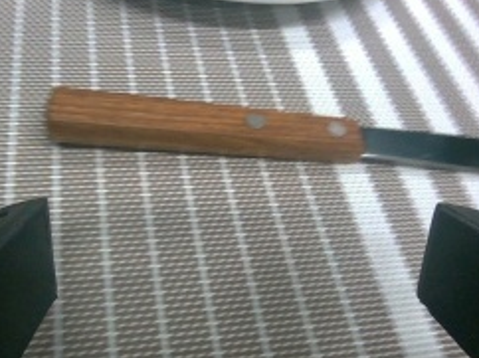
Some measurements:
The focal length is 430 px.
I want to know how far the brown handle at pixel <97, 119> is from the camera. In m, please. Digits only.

0.125

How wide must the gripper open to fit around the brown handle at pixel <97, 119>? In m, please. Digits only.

0.015

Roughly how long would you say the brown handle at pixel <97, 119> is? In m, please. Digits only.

0.097

